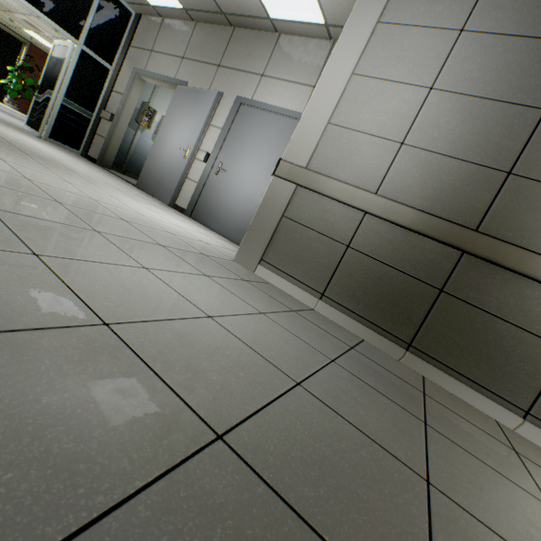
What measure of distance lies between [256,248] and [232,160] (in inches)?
97.9

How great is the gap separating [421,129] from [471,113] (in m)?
0.36

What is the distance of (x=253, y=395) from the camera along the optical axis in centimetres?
92

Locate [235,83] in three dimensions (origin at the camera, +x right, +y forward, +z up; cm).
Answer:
(-58, 501, 318)

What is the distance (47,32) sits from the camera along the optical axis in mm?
11409

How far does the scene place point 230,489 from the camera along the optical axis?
0.58 meters

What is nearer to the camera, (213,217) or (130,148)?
(213,217)

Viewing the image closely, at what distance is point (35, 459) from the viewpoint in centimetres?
47

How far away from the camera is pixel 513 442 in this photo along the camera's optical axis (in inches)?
67.4

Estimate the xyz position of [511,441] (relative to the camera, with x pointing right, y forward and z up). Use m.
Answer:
(1.43, 1.70, -1.01)

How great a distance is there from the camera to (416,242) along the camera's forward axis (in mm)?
2354

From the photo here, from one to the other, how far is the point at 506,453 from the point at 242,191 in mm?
4235

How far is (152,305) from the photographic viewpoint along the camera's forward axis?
1.19 metres

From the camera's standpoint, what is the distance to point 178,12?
556 cm

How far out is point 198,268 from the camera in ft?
6.92

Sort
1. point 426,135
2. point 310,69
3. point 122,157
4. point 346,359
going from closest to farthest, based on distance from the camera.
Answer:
point 346,359
point 426,135
point 310,69
point 122,157

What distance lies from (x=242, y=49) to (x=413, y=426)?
5906 mm

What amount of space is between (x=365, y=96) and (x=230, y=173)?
8.75 feet

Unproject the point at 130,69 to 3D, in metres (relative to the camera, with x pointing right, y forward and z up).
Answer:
(-2.97, 6.36, 4.30)

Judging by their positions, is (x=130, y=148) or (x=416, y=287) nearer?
(x=416, y=287)

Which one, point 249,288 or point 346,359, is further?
point 249,288

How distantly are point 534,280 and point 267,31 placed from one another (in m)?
5.20

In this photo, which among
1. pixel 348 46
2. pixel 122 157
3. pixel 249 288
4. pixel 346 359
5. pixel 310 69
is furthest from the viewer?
pixel 122 157
